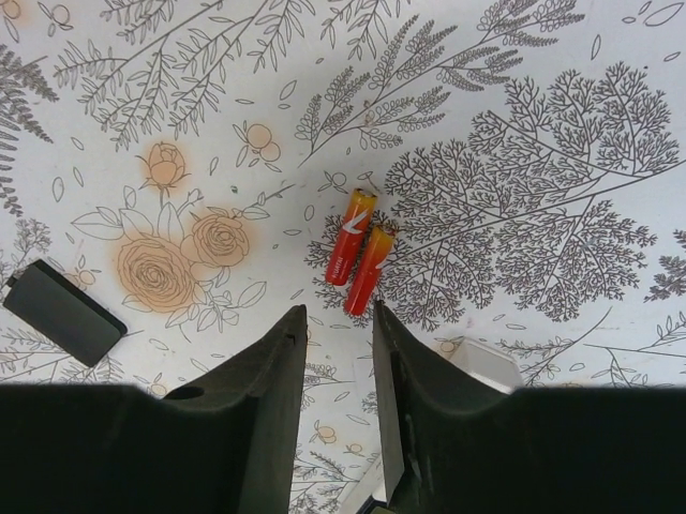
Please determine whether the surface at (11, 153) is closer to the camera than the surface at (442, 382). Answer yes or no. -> no
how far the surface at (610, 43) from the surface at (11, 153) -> 24.5 centimeters
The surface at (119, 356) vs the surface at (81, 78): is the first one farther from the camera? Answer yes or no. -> yes
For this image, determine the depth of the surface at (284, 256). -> 19.3 centimeters or so.
